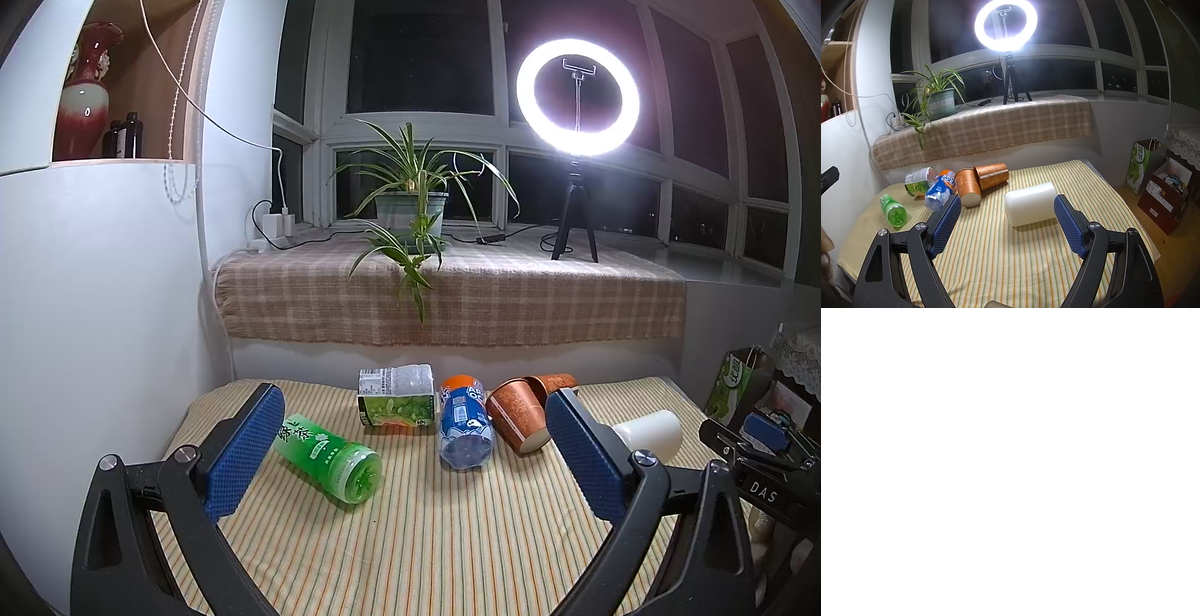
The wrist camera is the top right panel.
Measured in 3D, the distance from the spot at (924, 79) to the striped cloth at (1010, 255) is 1330 millimeters.
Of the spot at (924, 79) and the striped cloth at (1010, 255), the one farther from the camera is the spot at (924, 79).
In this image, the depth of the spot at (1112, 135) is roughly 485 millimeters.
